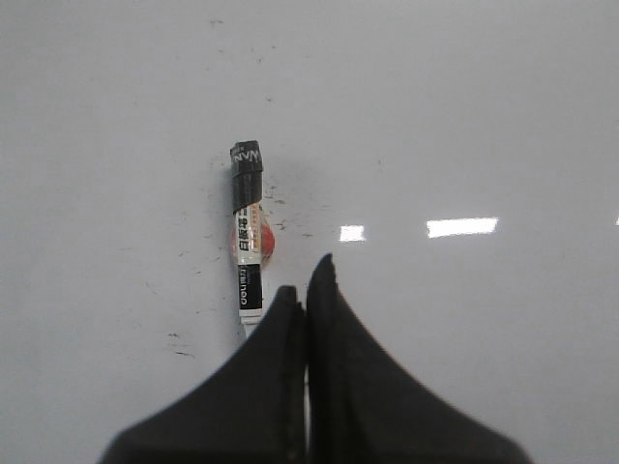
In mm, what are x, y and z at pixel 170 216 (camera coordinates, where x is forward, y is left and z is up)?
(330, 97, -4)

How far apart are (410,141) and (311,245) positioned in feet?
0.33

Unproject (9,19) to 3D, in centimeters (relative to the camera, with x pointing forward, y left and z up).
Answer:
(34.6, 21.8, 13.8)

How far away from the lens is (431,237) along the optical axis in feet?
1.08

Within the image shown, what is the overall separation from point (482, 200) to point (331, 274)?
0.24m

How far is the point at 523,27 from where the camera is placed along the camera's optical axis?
0.34 meters

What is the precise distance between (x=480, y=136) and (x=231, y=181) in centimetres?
17.8

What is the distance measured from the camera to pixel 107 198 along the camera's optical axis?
13.06 inches

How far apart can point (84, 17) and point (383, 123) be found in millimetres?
228

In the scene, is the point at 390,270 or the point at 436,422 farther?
the point at 390,270

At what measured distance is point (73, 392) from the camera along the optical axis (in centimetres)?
31.7

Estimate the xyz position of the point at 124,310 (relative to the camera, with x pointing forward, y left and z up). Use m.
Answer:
(0.323, 0.126, -0.068)

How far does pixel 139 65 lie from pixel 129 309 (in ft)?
0.56

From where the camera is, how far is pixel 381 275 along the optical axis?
1.070ft

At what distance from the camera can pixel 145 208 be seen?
0.33 meters

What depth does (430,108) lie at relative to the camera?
0.34 m

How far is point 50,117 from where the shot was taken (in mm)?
338

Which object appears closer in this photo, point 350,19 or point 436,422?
point 436,422

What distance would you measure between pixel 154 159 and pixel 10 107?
0.11 m

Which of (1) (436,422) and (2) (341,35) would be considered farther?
(2) (341,35)

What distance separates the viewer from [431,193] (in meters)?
0.33
